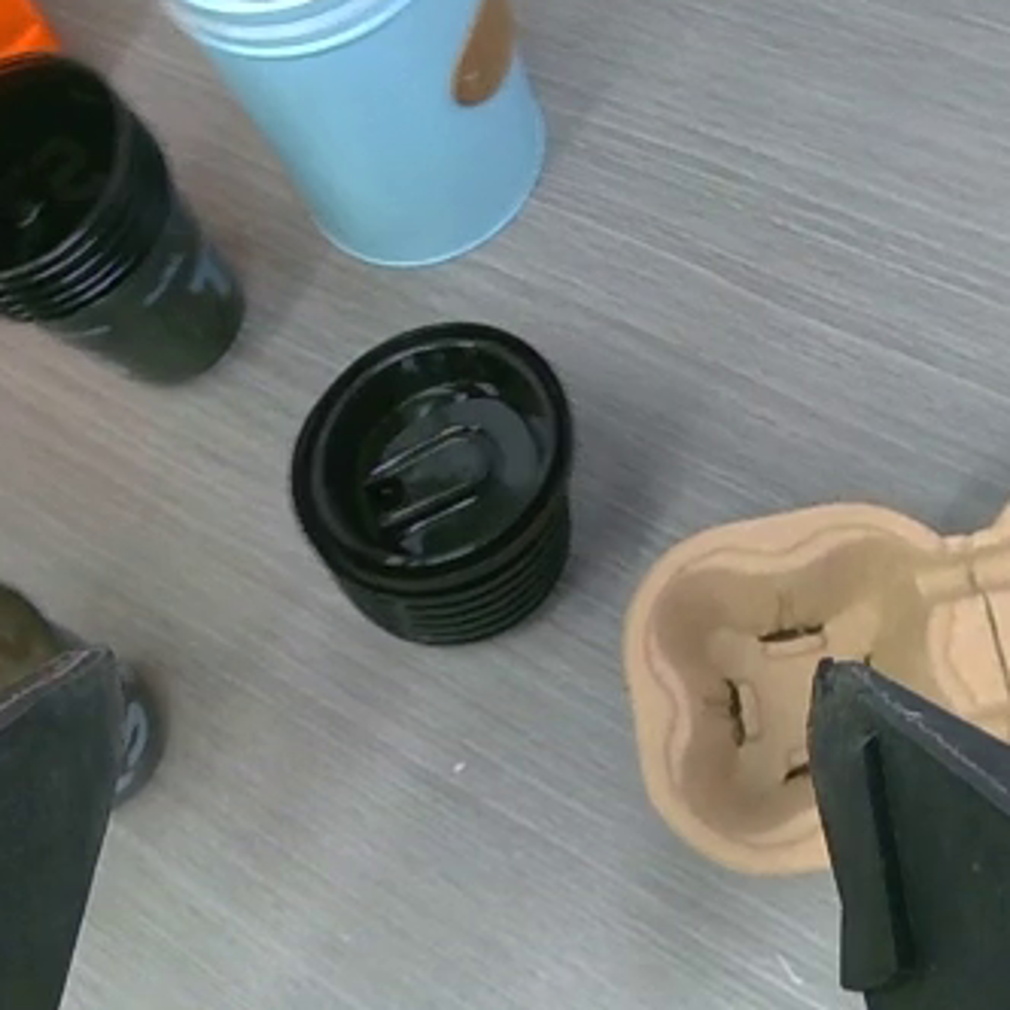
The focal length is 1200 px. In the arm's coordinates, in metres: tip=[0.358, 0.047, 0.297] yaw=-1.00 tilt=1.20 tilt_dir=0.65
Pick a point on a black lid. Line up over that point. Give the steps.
Black lid: pixel (430, 460)
Where the gripper would land: (645, 842)
Offset right in the image ≈ -0.057 m
Offset up in the image ≈ 0.116 m
Image right, in the arm's axes = (cos(yaw), sin(yaw)) = (cos(-1.00), sin(-1.00)) = (0.540, -0.841)
Image up, in the arm's axes = (-sin(yaw), cos(yaw)) = (0.841, 0.540)
Move = offset right × image right + offset up × image up = -0.057 × (0.540, -0.841) + 0.116 × (0.841, 0.540) = (0.067, 0.111) m
Target = tip + move = (0.358, 0.047) + (0.067, 0.111) = (0.425, 0.158) m
Distance to move = √(0.067² + 0.111²) = 0.130 m
Lined up to begin with (within 0.02 m)? 0.130 ≥ 0.02, so no
